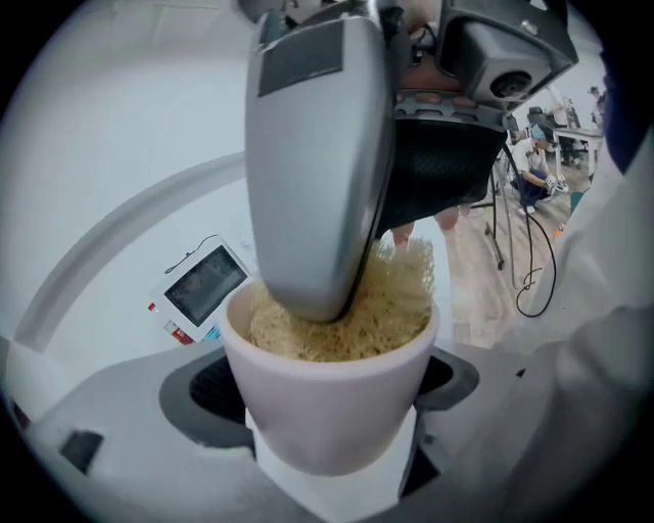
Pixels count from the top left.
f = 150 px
Can you tell me which is farther away, the surface at 194,268 or the surface at 198,196?
surface at 198,196
Is the surface at 226,204 more in the foreground than the surface at 197,324?
nope
Say which is nearer to the lens: the surface at 205,183 or the surface at 236,260.
surface at 236,260
In three-dimensional space, how far apart are the surface at 226,204 and the surface at 205,183 (centimetres)? Roughly is fine. Leave out the unit.
21
camera to the surface at 213,156 distance pls
[centimetres] Roughly is fine. Leave out the unit.
75
